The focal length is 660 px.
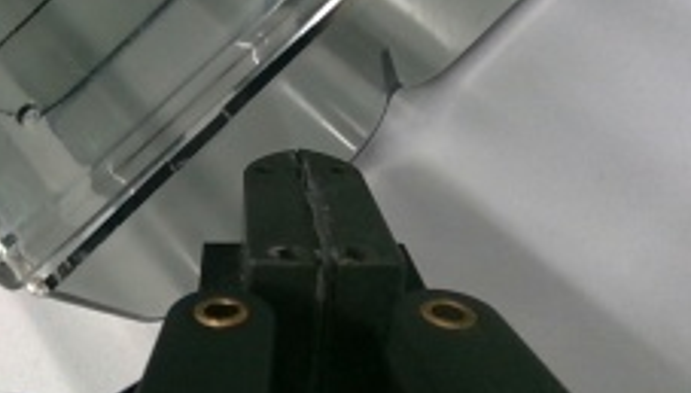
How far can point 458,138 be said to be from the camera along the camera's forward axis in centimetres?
12.7

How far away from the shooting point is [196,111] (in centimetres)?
8.6

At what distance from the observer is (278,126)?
0.128m

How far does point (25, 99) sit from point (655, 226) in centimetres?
13.2

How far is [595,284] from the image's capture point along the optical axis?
0.379 ft

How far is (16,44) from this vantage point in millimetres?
154

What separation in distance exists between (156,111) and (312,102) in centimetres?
3.5

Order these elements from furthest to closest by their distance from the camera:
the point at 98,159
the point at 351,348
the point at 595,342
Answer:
1. the point at 98,159
2. the point at 595,342
3. the point at 351,348

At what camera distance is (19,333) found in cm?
13.1

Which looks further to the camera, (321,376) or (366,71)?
(366,71)

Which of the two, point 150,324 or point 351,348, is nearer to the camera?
point 351,348

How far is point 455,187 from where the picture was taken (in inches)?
4.90

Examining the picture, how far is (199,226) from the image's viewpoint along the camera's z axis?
12.2cm

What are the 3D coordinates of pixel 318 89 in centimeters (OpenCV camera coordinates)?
(-0.6, -2.1, 13.1)

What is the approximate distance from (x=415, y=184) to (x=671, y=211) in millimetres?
40

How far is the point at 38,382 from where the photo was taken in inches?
5.00

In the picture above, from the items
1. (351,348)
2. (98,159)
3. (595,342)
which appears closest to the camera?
(351,348)

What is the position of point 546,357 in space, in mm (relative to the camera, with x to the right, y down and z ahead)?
(31, 25, 113)

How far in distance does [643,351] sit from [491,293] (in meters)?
0.023

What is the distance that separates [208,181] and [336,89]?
0.031 meters

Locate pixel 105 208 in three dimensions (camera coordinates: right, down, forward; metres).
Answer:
(-0.031, 0.002, 0.082)

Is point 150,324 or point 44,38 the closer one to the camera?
point 150,324

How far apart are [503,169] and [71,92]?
9.6 cm
